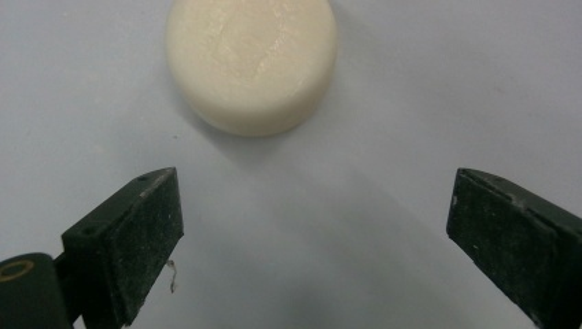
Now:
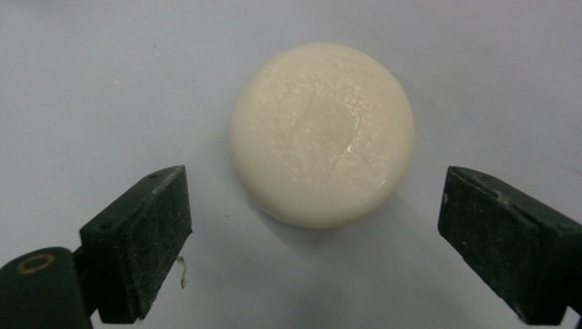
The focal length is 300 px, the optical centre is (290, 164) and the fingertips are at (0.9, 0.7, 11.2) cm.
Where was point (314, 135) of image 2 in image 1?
[241, 35]
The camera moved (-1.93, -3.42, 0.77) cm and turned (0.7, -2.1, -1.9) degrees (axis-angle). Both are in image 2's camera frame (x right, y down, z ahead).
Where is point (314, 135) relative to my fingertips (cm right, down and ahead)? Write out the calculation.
Match in image 1: (241, 35)
Lens distortion: small
Without the rotation = (241, 35) rotated by (-0.7, 2.1, 1.9) degrees = (257, 39)
Disparity in y = 39 − 135 = -96 px
Pixels from centre = 39 − 164 = -125 px
Depth = (focal length × move down − pixels from centre × move ahead) / disparity = (300 × (-3.42) − (-125) × 0.77) / (-96) = (-1026 − (-96.25)) / (-96) = -929.75 / (-96) = 9.7 cm
Right of the camera = (x − centre x) × depth / focal length = (314 − 290) × 9.7 / 300 = 0.8 cm
Down from the camera = (y − centre y) × depth / focal length = (135 − 164) × 9.7 / 300 = -0.9 cm
Offset = (right, down, depth) − fingertips = (0.8, -0.9, 9.7) − (0.9, 0.7, 11.2) = (-0.1, -1.6, -1.5) cm
Between the fingers? no
